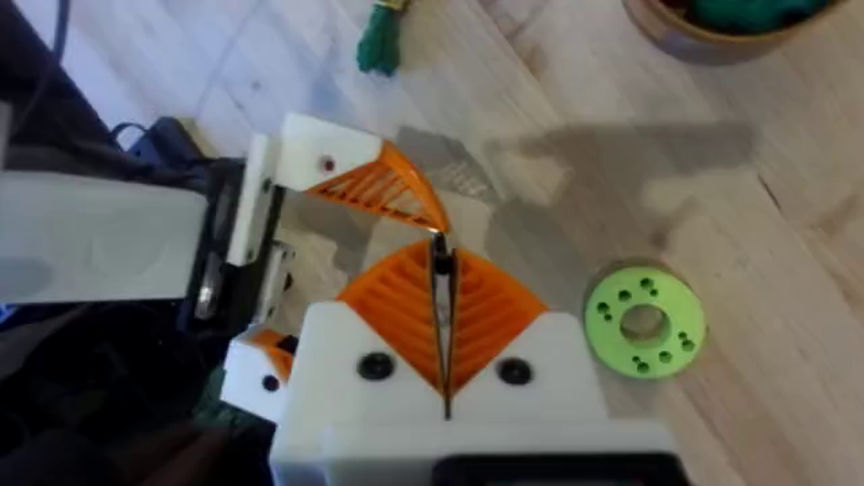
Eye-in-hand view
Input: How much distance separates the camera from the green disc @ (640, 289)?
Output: 38.7 cm
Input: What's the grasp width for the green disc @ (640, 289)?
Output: 9.2 cm
